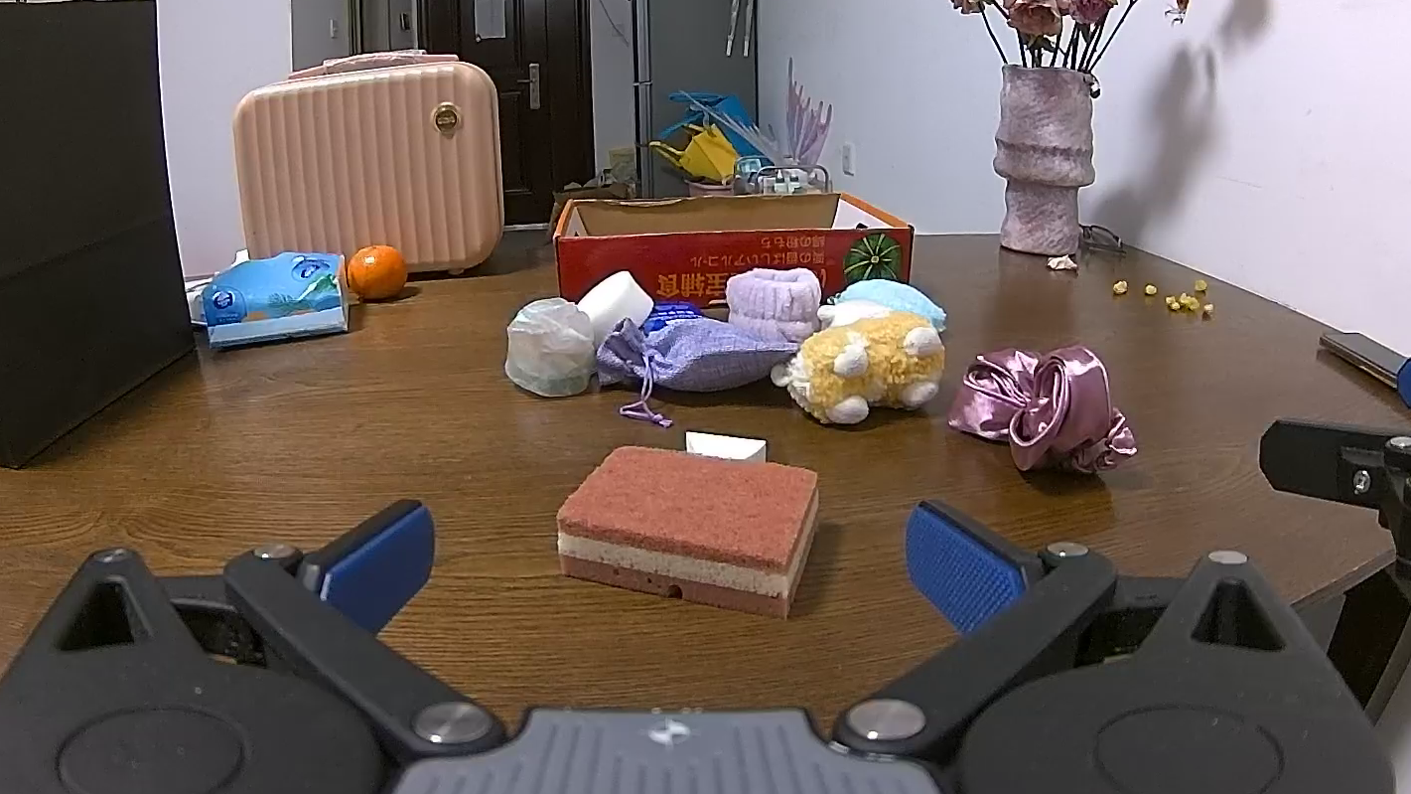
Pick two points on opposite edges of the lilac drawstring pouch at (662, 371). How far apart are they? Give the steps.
Real span ≈ 11.7 cm
Edge pixels: (599, 374), (772, 367)
Apparent span = sqrt((772 - 599)^2 + (374 - 367)^2) = 173 px
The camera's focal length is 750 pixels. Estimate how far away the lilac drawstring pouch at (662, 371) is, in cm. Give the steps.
Distance from the camera = focal length * real span / apparent span = 750 * 11.7 / 173 = 50.7 cm
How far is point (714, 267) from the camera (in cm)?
65.4
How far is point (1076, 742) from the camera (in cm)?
5.1
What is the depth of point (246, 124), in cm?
70.6
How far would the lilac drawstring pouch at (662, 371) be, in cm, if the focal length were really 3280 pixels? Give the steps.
Distance from the camera = focal length * real span / apparent span = 3280 * 11.7 / 173 = 221.8 cm
